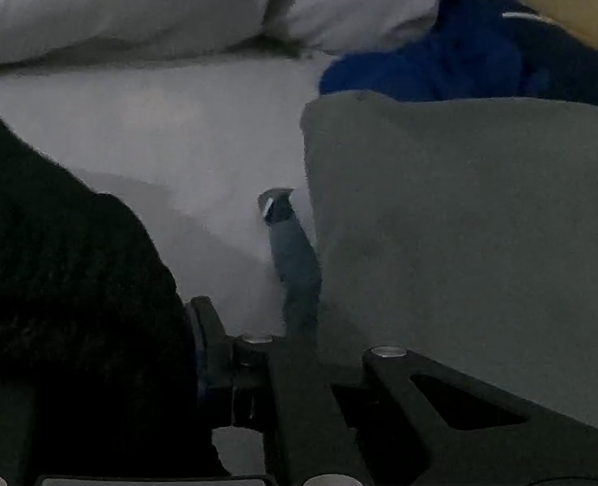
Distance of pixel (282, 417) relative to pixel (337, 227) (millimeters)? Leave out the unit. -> 246
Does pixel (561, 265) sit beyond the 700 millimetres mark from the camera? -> no
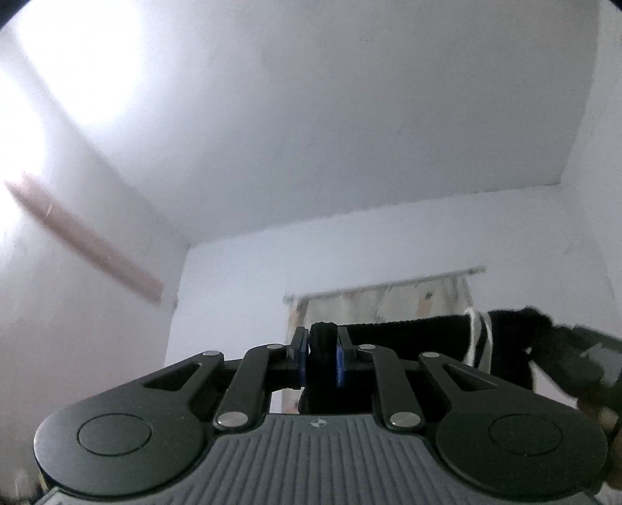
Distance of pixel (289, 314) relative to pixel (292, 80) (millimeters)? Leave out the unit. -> 1254
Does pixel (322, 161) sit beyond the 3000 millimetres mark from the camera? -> no
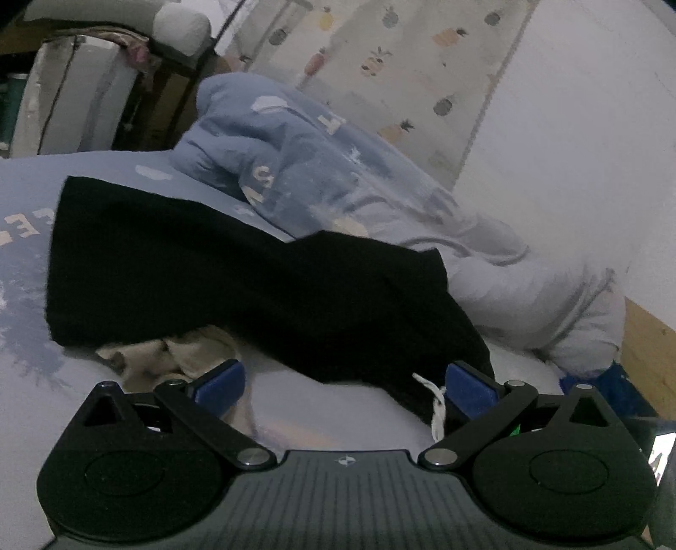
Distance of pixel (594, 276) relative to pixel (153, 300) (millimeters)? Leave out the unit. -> 1015
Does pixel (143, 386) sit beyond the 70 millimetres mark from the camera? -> yes
